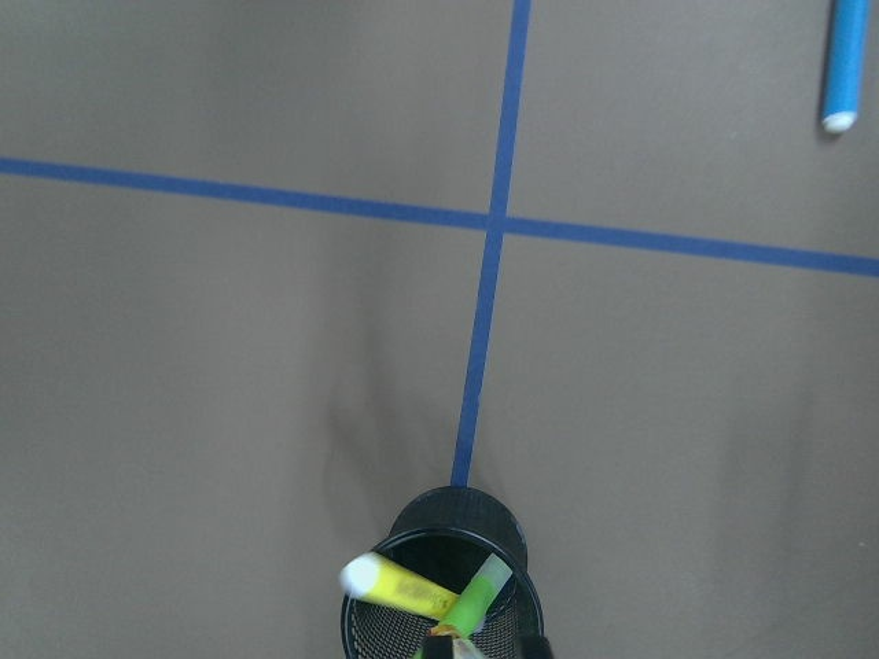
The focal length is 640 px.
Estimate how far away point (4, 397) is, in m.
0.42
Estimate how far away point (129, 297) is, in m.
0.42
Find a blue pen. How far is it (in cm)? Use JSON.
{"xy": [843, 92], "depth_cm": 37.8}
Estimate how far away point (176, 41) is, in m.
0.42
